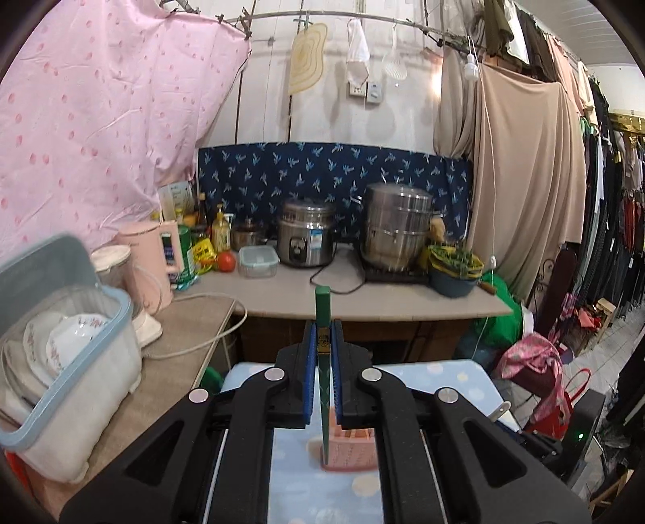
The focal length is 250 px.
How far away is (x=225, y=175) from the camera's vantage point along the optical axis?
114.0 centimetres

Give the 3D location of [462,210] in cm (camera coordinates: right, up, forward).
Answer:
(72.4, 26.7, 113.1)

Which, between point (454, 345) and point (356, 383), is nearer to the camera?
point (356, 383)

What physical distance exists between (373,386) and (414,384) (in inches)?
22.07

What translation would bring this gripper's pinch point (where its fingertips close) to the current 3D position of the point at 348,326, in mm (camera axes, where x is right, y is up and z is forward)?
(92, -200, 739)

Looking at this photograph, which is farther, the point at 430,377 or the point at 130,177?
the point at 130,177

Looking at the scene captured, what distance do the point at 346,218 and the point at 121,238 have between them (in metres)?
1.021

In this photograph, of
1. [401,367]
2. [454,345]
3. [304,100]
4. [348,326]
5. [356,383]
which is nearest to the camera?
[356,383]

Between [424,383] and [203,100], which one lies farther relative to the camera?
[203,100]

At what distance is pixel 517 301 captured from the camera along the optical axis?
43.26 inches

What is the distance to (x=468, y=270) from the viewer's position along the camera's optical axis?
798mm

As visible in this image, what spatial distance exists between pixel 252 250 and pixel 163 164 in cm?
54.8

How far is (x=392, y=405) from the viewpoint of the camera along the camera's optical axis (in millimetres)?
60

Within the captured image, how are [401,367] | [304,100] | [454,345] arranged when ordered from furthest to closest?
[304,100]
[454,345]
[401,367]

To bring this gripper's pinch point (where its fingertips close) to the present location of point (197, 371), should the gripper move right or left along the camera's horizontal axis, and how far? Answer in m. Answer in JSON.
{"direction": "left", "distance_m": 0.267}

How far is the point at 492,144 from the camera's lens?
93.5 cm

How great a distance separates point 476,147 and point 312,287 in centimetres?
108.0

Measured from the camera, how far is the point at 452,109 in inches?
40.26

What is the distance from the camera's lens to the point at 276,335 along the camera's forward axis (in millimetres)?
912

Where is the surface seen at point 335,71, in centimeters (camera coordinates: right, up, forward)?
(6.3, 100.9, 103.5)

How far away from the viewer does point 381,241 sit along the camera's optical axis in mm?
919

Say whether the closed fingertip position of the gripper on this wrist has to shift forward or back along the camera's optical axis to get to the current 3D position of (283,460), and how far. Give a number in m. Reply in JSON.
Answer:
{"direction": "forward", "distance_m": 0.209}

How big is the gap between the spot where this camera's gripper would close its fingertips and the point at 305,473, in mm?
387

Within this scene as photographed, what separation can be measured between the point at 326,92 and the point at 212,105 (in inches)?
23.22

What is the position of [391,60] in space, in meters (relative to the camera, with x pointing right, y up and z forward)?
(0.320, 0.944, 0.846)

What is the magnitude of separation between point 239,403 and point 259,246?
39.96 inches

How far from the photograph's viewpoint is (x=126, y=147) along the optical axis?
1.766ft
